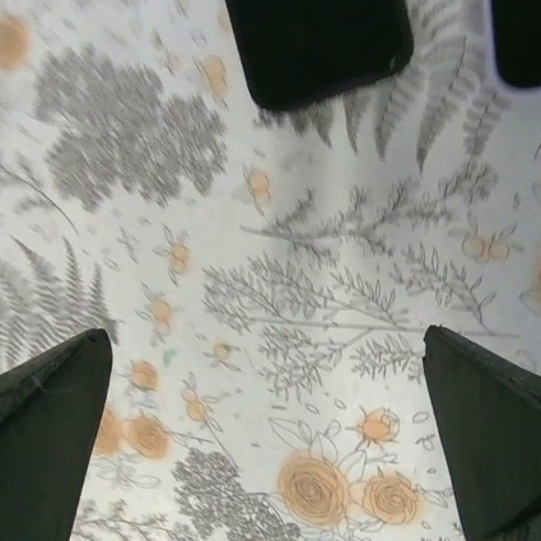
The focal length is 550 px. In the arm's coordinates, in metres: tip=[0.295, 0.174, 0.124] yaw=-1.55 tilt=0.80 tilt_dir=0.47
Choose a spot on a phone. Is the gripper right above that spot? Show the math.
Phone: at (317, 12)
Spot straight below the gripper: (376, 271)
Gap right in the image: about -0.025 m
Gap up in the image: about 0.115 m
Image right, in the arm's axes = (cos(yaw), sin(yaw)) = (cos(-1.55), sin(-1.55)) = (0.021, -1.000)
Image up, in the arm's axes = (-sin(yaw), cos(yaw)) = (1.000, 0.021)
Move = gap right * image right + gap up * image up = -0.025 * (0.021, -1.000) + 0.115 * (1.000, 0.021) = (0.114, 0.027) m
Goal = tip + move = (0.295, 0.174) + (0.114, 0.027) = (0.409, 0.201) m
Distance to move = sqrt(0.114^2 + 0.027^2) = 0.117 m
Lined up (within 0.02 m)? 0.117 >= 0.02, so no
